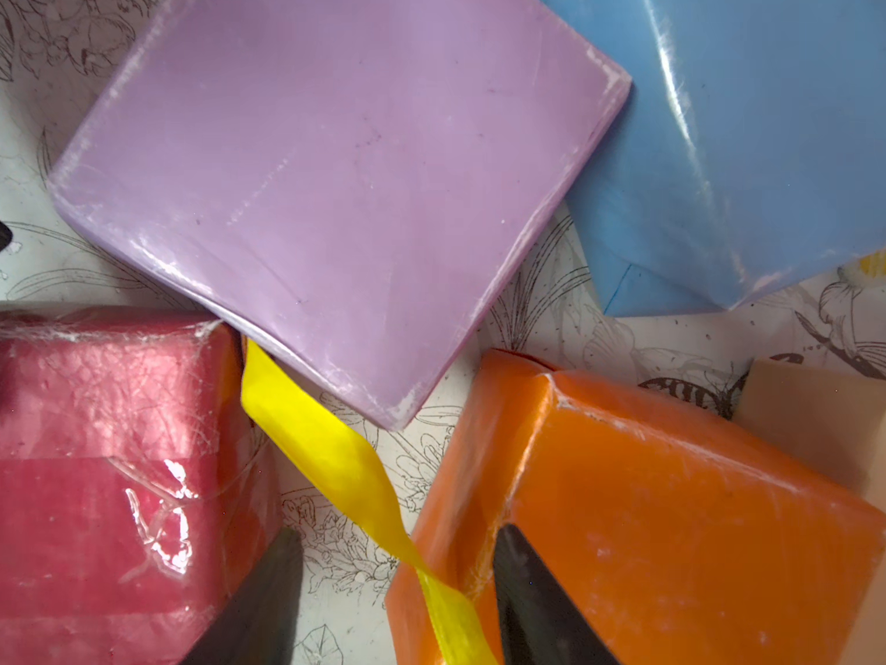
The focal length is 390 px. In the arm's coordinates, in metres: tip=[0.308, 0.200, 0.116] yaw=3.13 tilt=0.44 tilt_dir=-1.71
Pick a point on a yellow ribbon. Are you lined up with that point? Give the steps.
Yellow ribbon: at (331, 452)
Spot straight below the gripper: (396, 512)
Gap right in the image ≈ -0.019 m
Gap up in the image ≈ 0.015 m
Image right, in the arm's axes = (cos(yaw), sin(yaw)) = (cos(3.13), sin(3.13)) = (-1.000, 0.012)
Image up, in the arm's axes = (-sin(yaw), cos(yaw)) = (-0.012, -1.000)
Move = gap right × image right + gap up × image up = -0.019 × (-1.000, 0.012) + 0.015 × (-0.012, -1.000) = (0.019, -0.015) m
New position = tip + move = (0.308, 0.200) + (0.019, -0.015) = (0.327, 0.185) m
Distance to move = √(0.019² + (-0.015)²) = 0.024 m
Lined up (within 0.02 m)? 0.024 ≥ 0.02, so no
